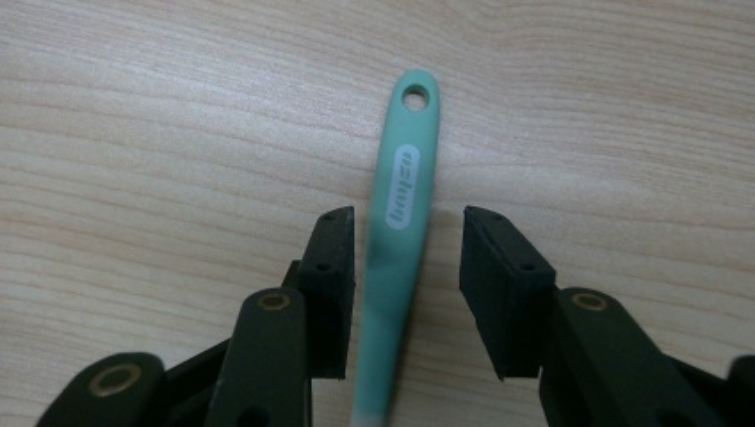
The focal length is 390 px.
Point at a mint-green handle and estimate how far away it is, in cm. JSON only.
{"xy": [405, 171], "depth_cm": 11.7}
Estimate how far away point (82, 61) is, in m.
0.123
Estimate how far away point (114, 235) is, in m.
0.127
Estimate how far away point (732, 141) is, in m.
0.119
